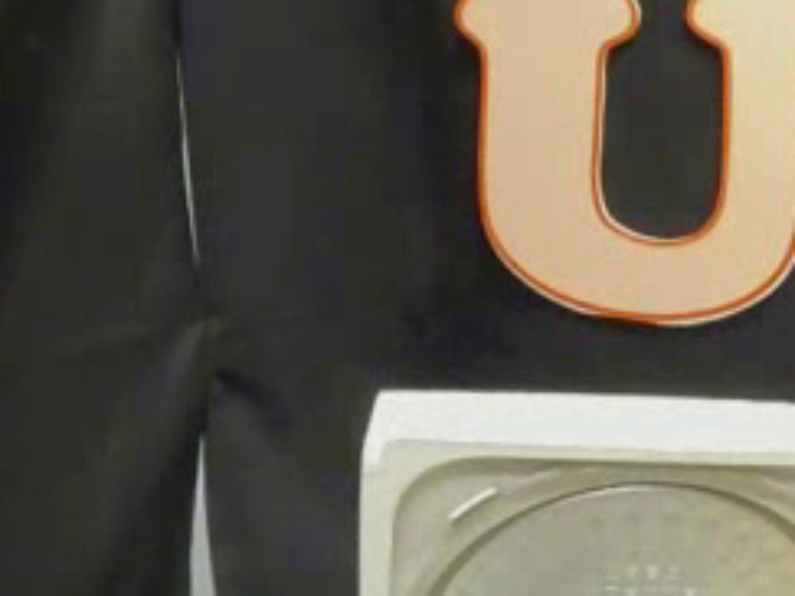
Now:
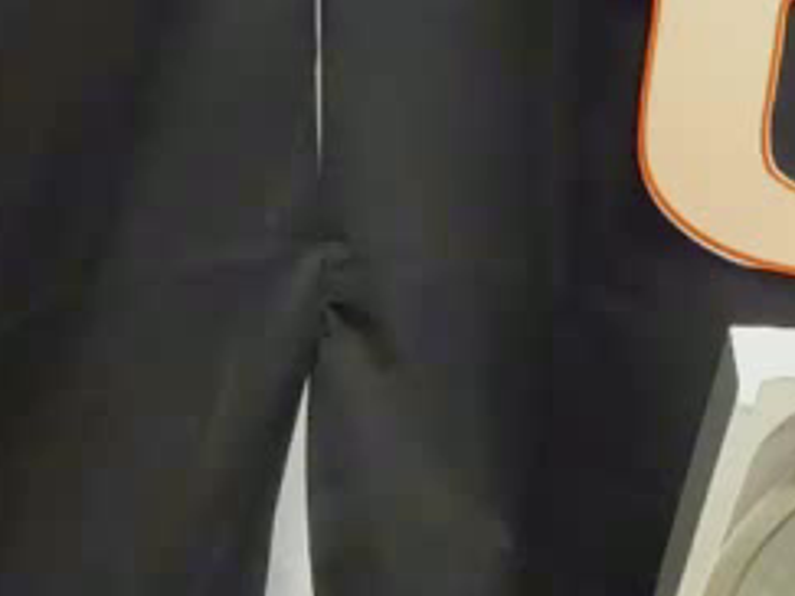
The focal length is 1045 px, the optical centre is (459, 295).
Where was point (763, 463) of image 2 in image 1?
[408, 522]
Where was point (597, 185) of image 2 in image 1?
[455, 245]
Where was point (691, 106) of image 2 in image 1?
[523, 163]
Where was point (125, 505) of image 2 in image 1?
[13, 564]
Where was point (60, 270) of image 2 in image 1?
out of view
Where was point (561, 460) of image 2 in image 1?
hidden
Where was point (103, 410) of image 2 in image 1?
out of view
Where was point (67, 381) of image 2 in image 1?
out of view
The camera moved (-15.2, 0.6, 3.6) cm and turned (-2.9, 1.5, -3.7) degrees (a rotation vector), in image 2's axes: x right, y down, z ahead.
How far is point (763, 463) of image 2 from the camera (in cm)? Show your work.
In image 1: (408, 522)
Lens distortion: too large to triangulate
Estimated depth ≈ 38.4 cm
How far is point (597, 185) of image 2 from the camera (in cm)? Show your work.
In image 1: (455, 245)
Lens distortion: too large to triangulate
Estimated depth ≈ 91.9 cm
